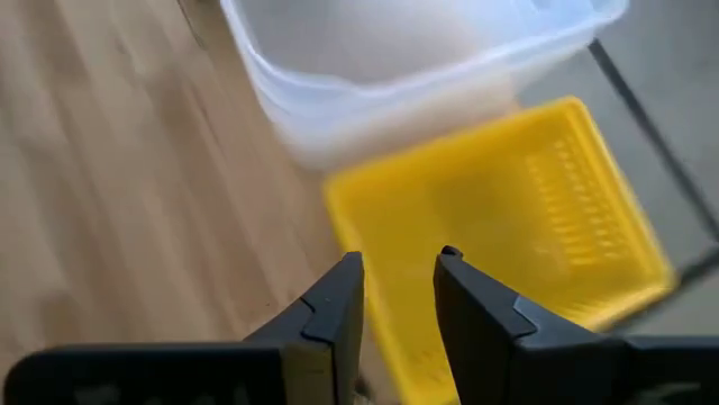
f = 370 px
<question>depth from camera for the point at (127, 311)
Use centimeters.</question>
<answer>about 34.3 cm</answer>
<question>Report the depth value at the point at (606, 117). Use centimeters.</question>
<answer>about 141.2 cm</answer>
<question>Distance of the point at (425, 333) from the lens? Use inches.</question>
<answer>about 14.7 in</answer>
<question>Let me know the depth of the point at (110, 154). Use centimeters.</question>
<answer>about 36.7 cm</answer>
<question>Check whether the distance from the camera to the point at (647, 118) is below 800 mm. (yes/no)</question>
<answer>no</answer>
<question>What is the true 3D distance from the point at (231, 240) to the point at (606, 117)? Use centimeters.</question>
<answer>about 154.3 cm</answer>
